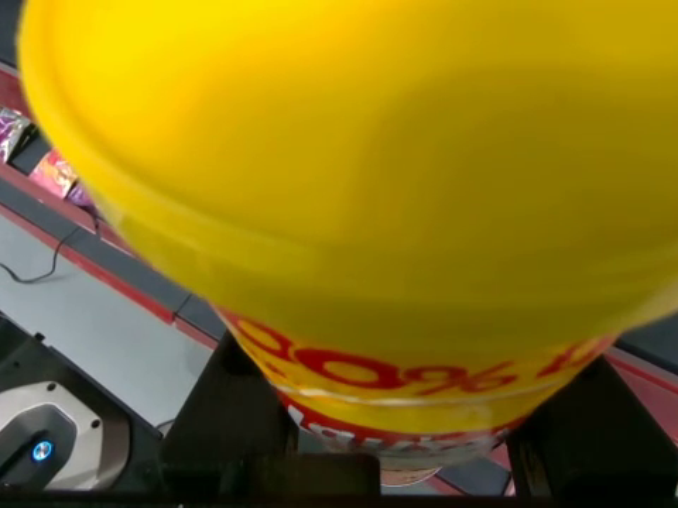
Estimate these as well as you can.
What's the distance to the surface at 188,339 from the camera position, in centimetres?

~127.3 cm.

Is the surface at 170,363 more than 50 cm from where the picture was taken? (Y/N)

Y.

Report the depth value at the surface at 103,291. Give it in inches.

~54.5 in.

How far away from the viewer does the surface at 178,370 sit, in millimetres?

~1247 mm.

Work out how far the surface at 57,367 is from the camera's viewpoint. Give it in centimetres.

~45.5 cm.

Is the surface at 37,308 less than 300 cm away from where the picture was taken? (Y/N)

Y.

